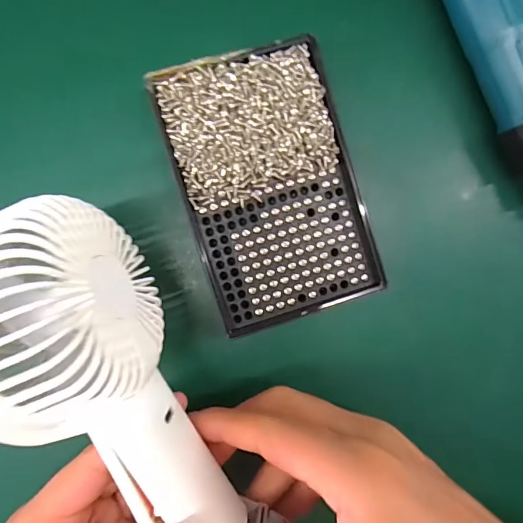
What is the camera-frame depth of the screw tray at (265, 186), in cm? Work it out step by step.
Edge pixels: (228, 53), (309, 313)
True size across the line of sight ≈ 14.2 cm
Size in pixels = √((309 - 228)² + (313 - 53)²) = 272 px
Focal length ≈ 420 px
Depth = focal length · true size / size in pixels = 420 · 14.2 / 272 = 21.9 cm
